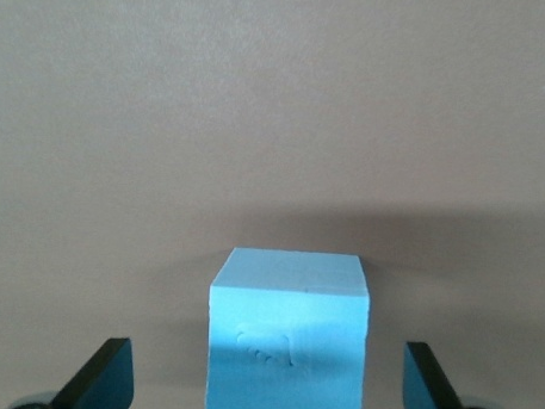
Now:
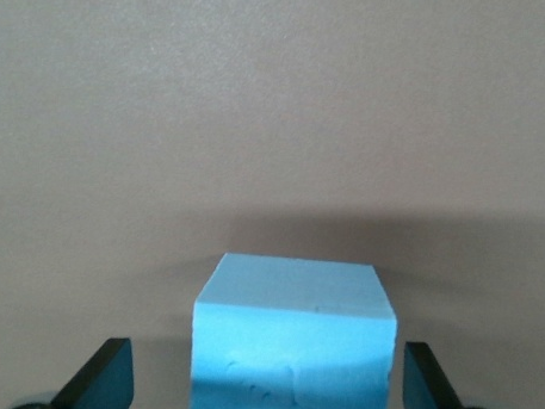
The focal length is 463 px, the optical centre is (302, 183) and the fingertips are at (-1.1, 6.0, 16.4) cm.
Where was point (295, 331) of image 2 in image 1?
[290, 307]
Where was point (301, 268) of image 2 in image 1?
[296, 259]
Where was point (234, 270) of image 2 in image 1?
[241, 260]
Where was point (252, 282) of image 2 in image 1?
[255, 270]
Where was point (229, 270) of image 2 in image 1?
[237, 261]
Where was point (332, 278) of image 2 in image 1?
[321, 266]
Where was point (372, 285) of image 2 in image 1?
[355, 271]
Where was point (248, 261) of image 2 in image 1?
[253, 254]
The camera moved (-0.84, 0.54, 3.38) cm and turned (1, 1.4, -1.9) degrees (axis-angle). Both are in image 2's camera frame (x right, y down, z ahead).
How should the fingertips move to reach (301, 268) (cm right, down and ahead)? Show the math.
In image 1: (296, 259)
Lens distortion: small
Without the rotation = (296, 259) rotated by (-1, -1.4, 1.9) degrees = (282, 267)
Disparity in x = 282 - 301 = -19 px
Pixels from centre = 282 - 302 = -20 px
Depth = (focal length * move right - pixels from centre * move ahead) / disparity = (463 * (-0.84) - (-20) * 3.38) / (-19) = (-388.92 - (-67.6)) / (-19) = -321.32 / (-19) = 16.9 cm
Right of the camera = (x - centre x) * depth / focal length = (301 - 302) * 16.9 / 463 = 0.0 cm
Down from the camera = (y - centre y) * depth / focal length = (268 - 183) * 16.9 / 463 = 3.1 cm
Offset = (right, down, depth) - fingertips = (0.0, 3.1, 16.9) - (-1.1, 6.0, 16.4) = (1.1, -2.9, 0.5) cm
If I closed now, would that point be between the fingertips? no
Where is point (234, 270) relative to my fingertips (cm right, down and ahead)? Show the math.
In image 1: (241, 260)
Lens distortion: small
Without the rotation = (241, 260) rotated by (-1, -1.4, 1.9) degrees = (227, 266)
Disparity in x = 227 - 234 = -7 px, too small to triangulate
Depth by eye: about 16.4 cm
Right of the camera = (x - centre x) * depth / focal length = (234 - 302) * 16.4 / 463 = -2.4 cm
Down from the camera = (y - centre y) * depth / focal length = (270 - 183) * 16.4 / 463 = 3.1 cm
Offset = (right, down, depth) - fingertips = (-2.4, 3.1, 16.4) - (-1.1, 6.0, 16.4) = (-1.3, -2.9, 0.0) cm
If I closed now, would that point be between the fingertips? no
